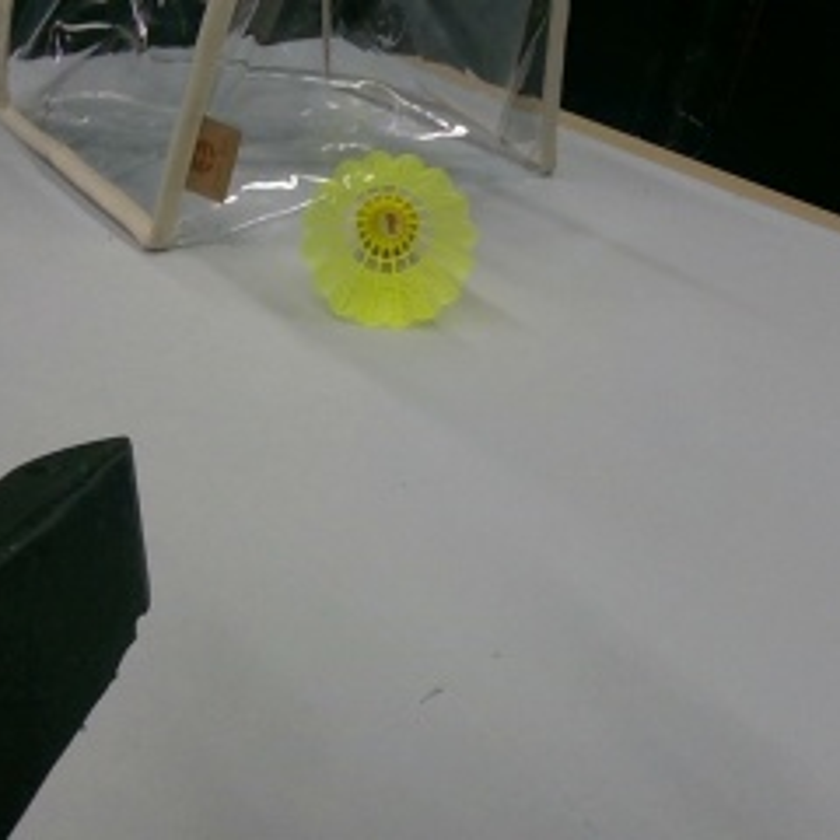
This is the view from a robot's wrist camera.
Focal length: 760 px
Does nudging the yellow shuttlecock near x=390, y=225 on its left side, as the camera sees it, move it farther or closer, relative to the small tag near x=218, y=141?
Farther
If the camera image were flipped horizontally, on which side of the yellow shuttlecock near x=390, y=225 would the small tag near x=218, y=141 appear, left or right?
Right
